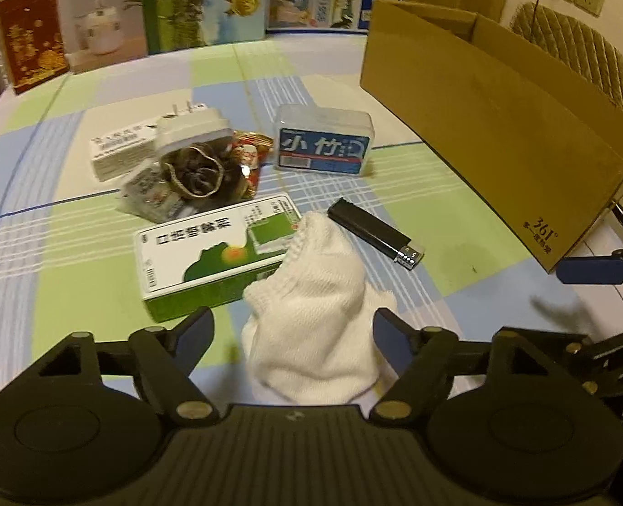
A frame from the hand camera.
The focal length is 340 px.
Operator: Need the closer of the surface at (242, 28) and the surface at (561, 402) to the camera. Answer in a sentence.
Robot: The surface at (561, 402) is nearer the lens.
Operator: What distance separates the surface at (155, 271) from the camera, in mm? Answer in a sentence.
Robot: The surface at (155, 271) sits about 188 mm away.
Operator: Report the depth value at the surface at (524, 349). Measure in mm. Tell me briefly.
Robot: Somewhere near 79 mm.
